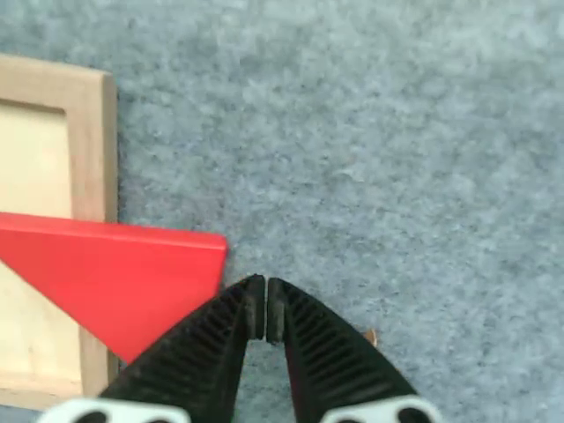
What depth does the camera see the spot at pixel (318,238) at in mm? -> Around 126 millimeters.
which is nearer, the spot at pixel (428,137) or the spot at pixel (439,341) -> The spot at pixel (428,137).
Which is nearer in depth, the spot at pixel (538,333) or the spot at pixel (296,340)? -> The spot at pixel (296,340).
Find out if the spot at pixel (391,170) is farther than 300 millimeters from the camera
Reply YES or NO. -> NO.
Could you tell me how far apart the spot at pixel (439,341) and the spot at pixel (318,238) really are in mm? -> Around 58 millimeters.
